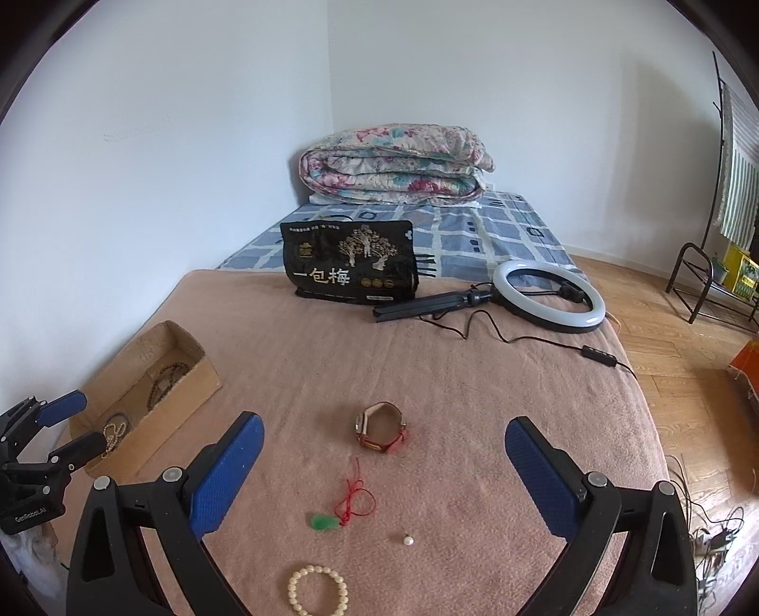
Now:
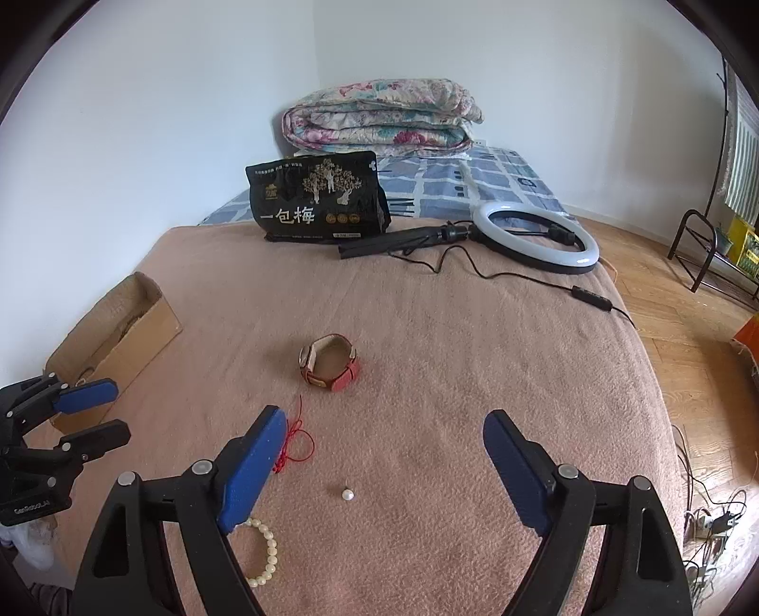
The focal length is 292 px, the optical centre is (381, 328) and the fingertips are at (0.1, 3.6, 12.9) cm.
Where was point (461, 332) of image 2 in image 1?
[491, 397]
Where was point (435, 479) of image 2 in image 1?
[478, 522]
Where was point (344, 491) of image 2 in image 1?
[405, 538]
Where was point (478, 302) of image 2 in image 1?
[503, 366]
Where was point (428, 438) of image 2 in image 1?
[471, 490]
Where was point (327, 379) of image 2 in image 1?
[382, 444]
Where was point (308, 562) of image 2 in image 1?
[376, 598]
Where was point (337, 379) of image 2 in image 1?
[392, 444]
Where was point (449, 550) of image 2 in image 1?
[491, 577]
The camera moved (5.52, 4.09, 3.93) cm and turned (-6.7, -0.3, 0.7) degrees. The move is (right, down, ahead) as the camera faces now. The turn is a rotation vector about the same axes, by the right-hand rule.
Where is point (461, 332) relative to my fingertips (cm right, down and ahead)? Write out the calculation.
In image 1: (491, 397)
Lens distortion: too large to triangulate
Estimated depth ≈ 32.0 cm
Right of the camera ≈ 9.0 cm
Down from the camera ≈ 0.5 cm
Offset = (right, down, depth) - fingertips = (9.0, 0.5, 32.0) - (0.1, 3.6, 12.9) = (8.9, -3.1, 19.1) cm
Would the fingertips close on that exact spot? no
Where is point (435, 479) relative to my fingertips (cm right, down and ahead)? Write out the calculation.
In image 1: (478, 522)
Lens distortion: too large to triangulate
Estimated depth ≈ 21.0 cm
Right of the camera ≈ 4.3 cm
Down from the camera ≈ 12.1 cm
Offset = (right, down, depth) - fingertips = (4.3, 12.1, 21.0) - (0.1, 3.6, 12.9) = (4.2, 8.5, 8.1) cm
Would the fingertips close on that exact spot? no
